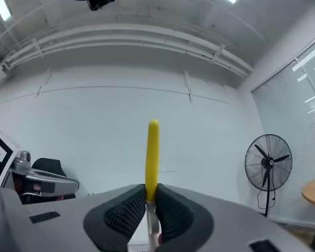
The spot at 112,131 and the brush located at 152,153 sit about 114.7 centimeters from each other.
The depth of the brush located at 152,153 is 9.7 centimeters.
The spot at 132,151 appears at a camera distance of 107.6 centimeters.
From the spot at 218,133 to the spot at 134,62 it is 186.0 centimeters.
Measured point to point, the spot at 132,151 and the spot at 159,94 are 90.6 centimeters apart.
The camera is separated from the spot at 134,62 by 164.8 centimeters.
